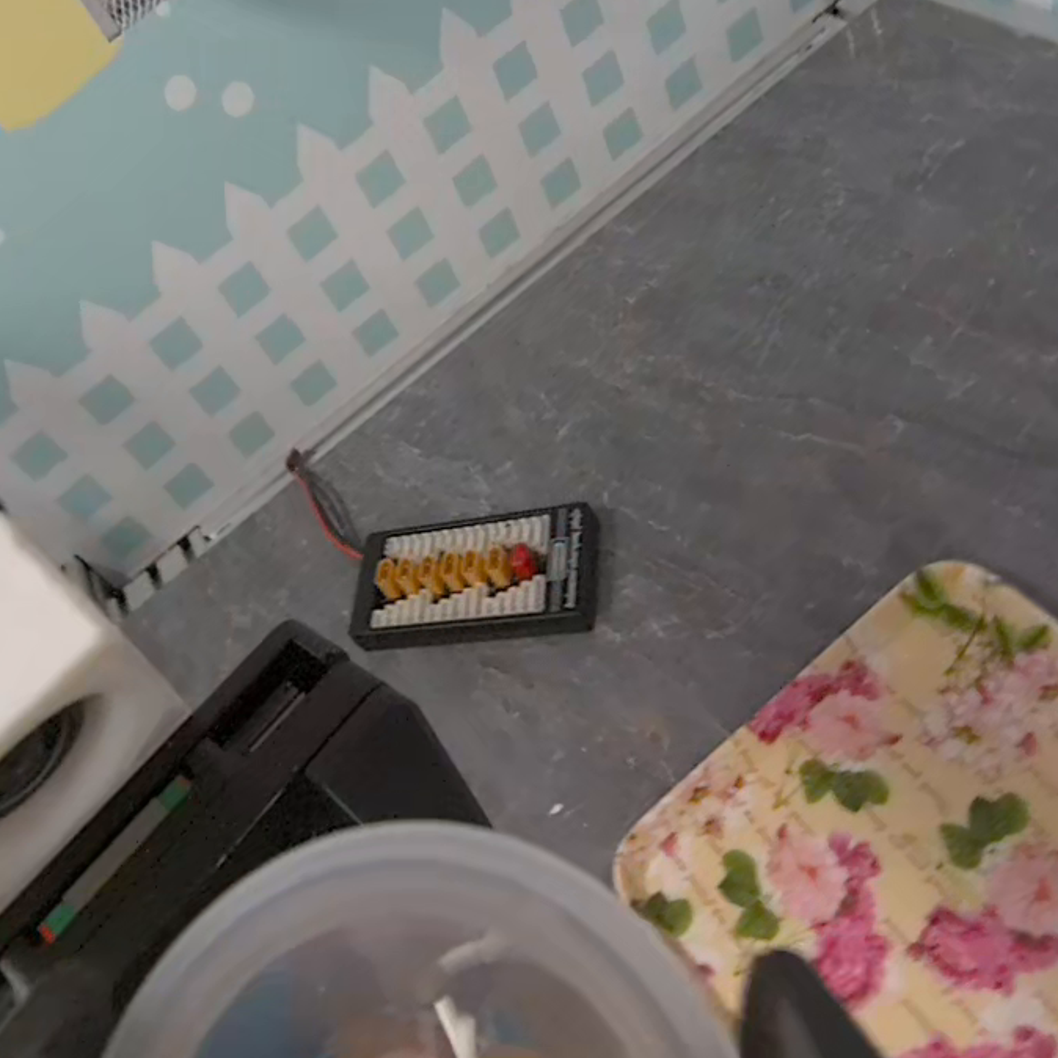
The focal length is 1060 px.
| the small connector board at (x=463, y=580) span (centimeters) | 14.3 |
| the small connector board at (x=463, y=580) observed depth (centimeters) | 59.6 |
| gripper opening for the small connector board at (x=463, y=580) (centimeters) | 6.7 |
